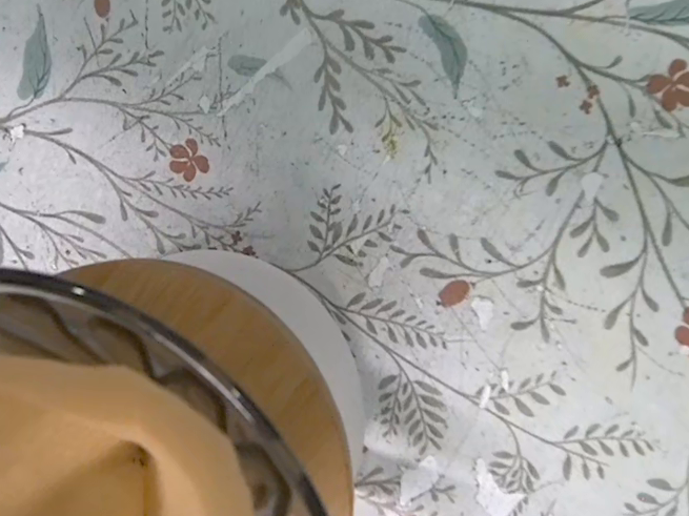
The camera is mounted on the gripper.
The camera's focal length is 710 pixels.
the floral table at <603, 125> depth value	24.1 centimetres
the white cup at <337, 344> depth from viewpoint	24.7 centimetres
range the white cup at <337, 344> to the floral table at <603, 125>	11.1 centimetres
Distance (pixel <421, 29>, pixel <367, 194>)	5.6 centimetres
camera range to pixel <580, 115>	24.2 centimetres
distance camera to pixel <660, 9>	23.8 centimetres
